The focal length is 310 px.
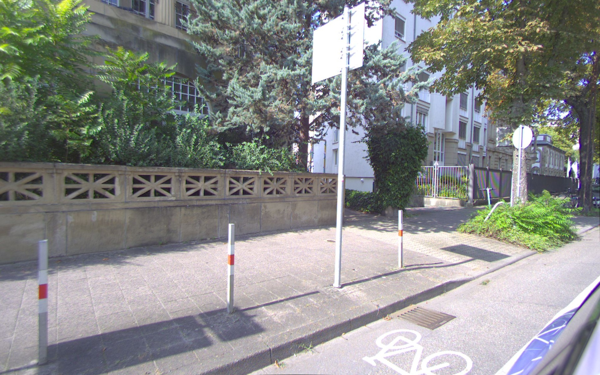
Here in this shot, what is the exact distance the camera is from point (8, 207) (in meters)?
4.30

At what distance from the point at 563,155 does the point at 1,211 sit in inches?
3325

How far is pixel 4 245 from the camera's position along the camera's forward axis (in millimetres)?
4270

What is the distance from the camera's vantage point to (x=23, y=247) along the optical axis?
4.39 m

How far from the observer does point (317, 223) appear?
830 centimetres

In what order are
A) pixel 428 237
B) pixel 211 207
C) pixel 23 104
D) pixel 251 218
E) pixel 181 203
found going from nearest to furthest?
pixel 23 104 < pixel 181 203 < pixel 211 207 < pixel 251 218 < pixel 428 237

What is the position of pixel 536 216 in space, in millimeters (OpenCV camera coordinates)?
(6267, 809, 8074)

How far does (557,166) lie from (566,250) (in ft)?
228

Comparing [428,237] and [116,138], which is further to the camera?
[428,237]

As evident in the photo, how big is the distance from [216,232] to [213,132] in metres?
2.71

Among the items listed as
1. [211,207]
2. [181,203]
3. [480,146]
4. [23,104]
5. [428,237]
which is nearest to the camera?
[23,104]

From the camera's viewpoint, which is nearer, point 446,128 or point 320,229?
point 320,229

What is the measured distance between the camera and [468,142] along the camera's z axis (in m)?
30.5

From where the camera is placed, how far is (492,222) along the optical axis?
27.0 ft

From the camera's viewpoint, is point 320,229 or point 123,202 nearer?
point 123,202

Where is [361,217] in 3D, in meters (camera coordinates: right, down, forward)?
(2.14, 1.06, 10.08)

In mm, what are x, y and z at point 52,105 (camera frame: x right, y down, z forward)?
(-4301, -1335, 5479)

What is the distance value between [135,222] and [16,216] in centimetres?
154

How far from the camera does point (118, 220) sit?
203 inches

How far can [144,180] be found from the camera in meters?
5.47

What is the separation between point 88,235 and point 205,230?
6.40 feet

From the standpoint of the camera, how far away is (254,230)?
275 inches

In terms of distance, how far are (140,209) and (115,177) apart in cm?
66
